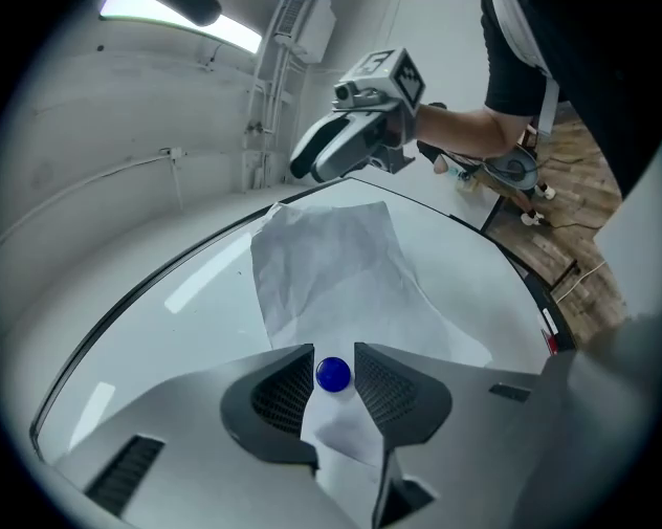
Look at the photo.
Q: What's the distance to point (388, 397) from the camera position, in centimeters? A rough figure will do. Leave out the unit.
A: 7
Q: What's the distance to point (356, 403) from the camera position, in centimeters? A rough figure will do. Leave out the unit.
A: 10
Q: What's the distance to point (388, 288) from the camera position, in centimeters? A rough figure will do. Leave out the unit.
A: 20
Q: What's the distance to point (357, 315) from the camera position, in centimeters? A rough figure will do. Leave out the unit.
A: 16
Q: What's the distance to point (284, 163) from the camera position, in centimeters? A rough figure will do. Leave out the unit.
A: 214
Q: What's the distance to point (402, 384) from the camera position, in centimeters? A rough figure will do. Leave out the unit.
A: 6
